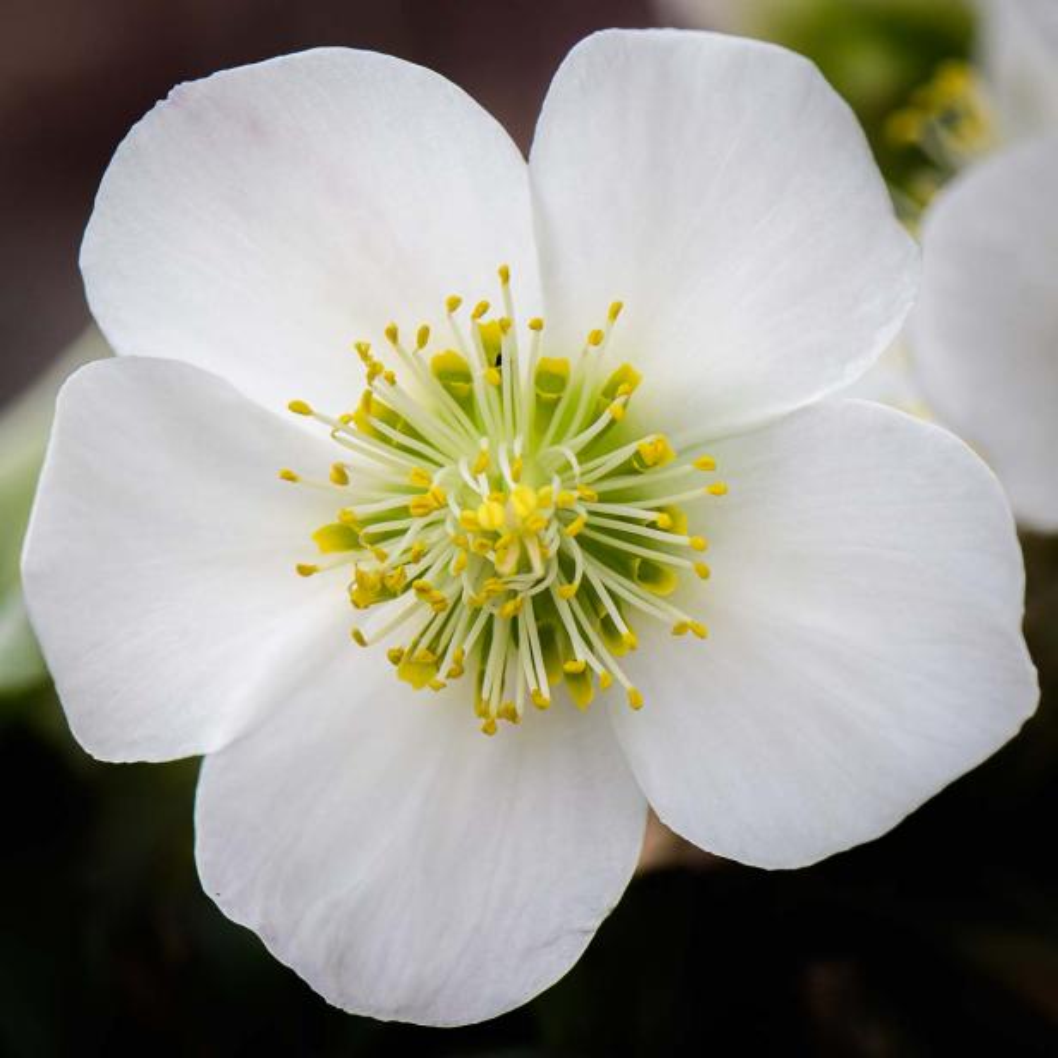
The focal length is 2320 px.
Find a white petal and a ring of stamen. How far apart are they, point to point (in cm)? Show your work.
White petal: pixel (835, 641), depth ≈ 15.5 cm
Ring of stamen: pixel (507, 514), depth ≈ 16.4 cm
Offset in the image plane ≈ 2.4 cm
Depth offset = 16.4 − 15.5 = 0.9 cm
Straight-line distance = √(offset in the image plane² + depth offset²) = √(2.4² + 0.9²) = 2.6 cm
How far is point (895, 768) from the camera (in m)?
0.15
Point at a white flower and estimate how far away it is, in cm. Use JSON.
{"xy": [512, 505], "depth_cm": 16.4}
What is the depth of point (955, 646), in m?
0.15
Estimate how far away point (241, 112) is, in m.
0.16
